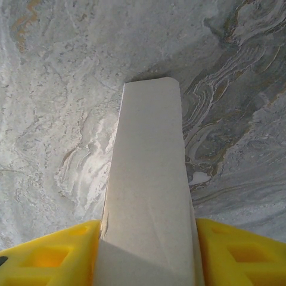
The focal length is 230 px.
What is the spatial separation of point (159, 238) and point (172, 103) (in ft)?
0.214

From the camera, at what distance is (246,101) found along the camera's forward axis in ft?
0.467

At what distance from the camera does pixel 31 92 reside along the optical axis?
0.432 feet

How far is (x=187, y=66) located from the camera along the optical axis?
123mm

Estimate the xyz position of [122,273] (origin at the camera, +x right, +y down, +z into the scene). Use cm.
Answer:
(-0.6, 3.8, 6.8)

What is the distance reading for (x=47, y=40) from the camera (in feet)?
0.361

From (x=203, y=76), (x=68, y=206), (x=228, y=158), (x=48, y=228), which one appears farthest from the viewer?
(x=48, y=228)

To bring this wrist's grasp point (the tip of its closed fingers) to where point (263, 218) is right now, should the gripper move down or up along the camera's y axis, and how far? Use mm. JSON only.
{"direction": "down", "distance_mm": 57}

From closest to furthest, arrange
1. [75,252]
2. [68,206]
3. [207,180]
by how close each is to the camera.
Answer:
[75,252]
[207,180]
[68,206]

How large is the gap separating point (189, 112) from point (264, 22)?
0.202 ft

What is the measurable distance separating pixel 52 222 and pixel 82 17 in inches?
9.21

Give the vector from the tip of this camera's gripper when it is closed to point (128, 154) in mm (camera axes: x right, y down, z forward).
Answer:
(-7, -30, 4)

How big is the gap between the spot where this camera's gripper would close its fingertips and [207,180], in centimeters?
12.9

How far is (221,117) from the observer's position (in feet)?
0.498

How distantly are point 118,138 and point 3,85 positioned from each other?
7.6 cm

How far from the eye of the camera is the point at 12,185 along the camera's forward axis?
0.670 feet

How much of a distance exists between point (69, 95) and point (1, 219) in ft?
0.654

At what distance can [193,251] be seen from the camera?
74mm

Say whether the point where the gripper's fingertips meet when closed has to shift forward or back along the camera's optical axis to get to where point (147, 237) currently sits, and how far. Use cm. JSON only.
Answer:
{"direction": "back", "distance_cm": 1.9}

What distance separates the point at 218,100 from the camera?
141 millimetres

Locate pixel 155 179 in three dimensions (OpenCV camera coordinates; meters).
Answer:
(0.005, 0.014, 0.088)

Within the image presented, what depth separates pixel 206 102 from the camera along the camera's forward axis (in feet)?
0.466

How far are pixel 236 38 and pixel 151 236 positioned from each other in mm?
99

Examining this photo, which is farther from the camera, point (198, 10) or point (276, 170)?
point (276, 170)

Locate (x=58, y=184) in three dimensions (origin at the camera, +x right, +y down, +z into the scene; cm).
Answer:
(-7.4, 3.6, 20.5)

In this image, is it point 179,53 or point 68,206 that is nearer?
point 179,53
